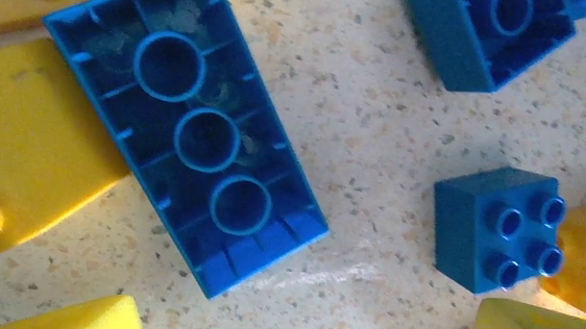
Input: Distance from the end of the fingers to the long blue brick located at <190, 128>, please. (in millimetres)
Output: Estimated at 50 millimeters.
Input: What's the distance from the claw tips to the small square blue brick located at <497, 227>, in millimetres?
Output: 61 millimeters away.
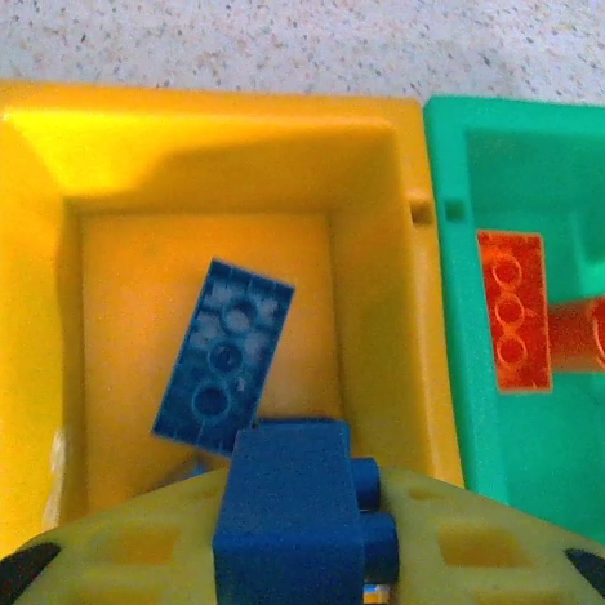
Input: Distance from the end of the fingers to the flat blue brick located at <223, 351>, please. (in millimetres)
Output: Estimated at 89 millimeters.
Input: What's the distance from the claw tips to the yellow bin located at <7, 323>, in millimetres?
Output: 82 millimeters away.
